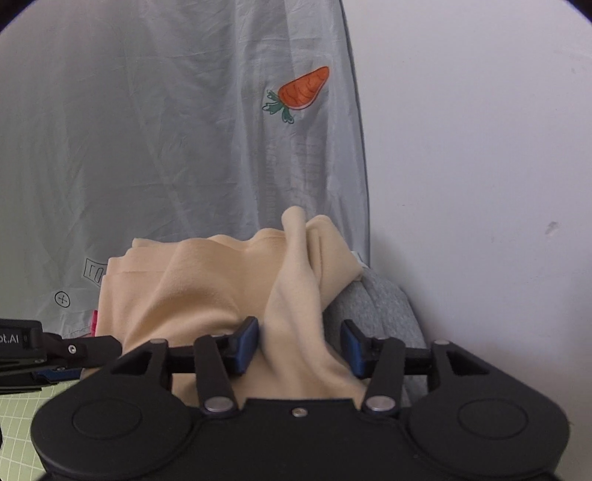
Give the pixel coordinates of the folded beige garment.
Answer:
(222, 292)

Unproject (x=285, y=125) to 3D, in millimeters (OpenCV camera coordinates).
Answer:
(-16, -126, 244)

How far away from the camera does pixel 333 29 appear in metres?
0.173

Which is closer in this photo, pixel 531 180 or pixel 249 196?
pixel 531 180

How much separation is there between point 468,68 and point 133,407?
0.169 m

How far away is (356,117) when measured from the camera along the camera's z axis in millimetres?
204

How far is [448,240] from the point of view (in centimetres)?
14.4

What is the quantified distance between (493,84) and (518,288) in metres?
0.091

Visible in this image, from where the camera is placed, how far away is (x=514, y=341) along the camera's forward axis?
10.2 centimetres

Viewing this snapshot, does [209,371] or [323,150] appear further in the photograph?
[323,150]

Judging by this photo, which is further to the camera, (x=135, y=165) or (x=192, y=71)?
(x=135, y=165)

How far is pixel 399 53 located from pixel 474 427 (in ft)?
0.590

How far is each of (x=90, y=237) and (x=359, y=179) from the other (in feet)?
1.077

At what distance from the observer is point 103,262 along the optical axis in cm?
29.7

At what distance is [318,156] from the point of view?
253mm

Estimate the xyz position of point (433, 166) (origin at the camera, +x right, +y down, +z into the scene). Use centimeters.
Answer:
(7.5, -5.1, 13.9)

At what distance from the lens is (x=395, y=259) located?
0.697 feet

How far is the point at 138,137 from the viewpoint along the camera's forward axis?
24.0cm
